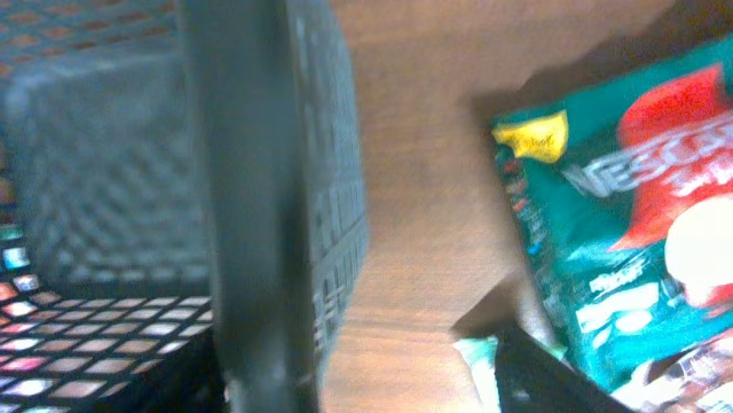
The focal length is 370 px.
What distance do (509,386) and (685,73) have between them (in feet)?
0.94

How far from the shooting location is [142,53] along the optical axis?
0.34 m

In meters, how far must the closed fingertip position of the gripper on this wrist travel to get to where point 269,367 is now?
0.03

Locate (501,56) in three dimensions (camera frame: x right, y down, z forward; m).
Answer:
(0.114, -0.122, 0.305)

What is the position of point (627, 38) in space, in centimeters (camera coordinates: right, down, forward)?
(20.4, -12.9, 28.4)

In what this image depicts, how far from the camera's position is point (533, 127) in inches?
10.82

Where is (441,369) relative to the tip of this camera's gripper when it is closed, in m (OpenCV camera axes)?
(0.073, 0.119, 0.251)

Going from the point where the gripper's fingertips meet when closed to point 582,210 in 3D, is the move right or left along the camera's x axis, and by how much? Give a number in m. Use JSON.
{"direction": "right", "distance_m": 0.141}

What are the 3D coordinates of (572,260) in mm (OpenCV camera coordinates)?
(134, 36, 236)

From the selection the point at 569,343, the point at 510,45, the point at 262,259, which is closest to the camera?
the point at 262,259

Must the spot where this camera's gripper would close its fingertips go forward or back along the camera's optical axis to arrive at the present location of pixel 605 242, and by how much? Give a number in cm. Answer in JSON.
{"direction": "forward", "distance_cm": 13.3}

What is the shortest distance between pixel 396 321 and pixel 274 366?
29.8cm

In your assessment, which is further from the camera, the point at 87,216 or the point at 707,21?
the point at 87,216

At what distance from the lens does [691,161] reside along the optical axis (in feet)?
0.74

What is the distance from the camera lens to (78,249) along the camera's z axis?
0.38 m

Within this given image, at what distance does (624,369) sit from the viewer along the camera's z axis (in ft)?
0.90

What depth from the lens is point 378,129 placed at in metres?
0.33

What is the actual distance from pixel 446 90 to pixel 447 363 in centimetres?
24.6

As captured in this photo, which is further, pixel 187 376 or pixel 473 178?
pixel 473 178

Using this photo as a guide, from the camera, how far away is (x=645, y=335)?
249mm

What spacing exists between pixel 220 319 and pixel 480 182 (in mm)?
286

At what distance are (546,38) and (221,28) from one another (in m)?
0.31

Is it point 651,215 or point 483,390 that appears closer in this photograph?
point 651,215

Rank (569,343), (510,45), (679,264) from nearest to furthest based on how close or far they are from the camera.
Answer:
(679,264) → (569,343) → (510,45)

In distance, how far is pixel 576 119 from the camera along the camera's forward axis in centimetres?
27.1

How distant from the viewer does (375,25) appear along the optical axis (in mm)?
324

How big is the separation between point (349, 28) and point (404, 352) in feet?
0.99
